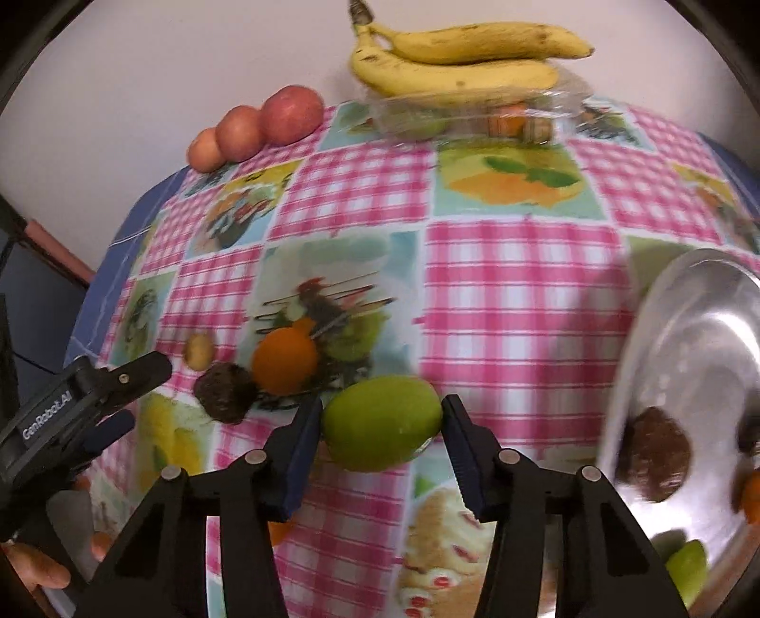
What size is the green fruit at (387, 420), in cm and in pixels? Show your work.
True span ≈ 4.7 cm
Edges: (325, 442), (440, 402)
Span in pixels = √((440 − 325)² + (442 − 402)²) = 122 px
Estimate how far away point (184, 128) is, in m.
0.334
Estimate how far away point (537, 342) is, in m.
0.127
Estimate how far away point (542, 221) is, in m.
0.145
